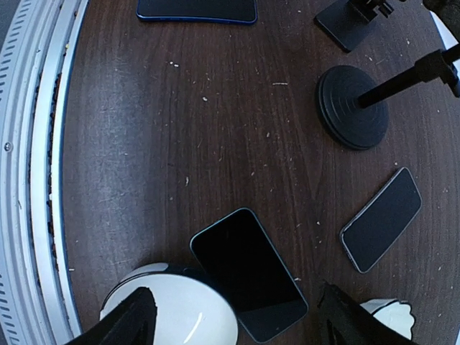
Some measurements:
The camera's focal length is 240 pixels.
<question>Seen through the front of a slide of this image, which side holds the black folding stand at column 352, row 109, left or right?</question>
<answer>Right</answer>
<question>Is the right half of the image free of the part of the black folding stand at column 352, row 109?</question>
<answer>No</answer>
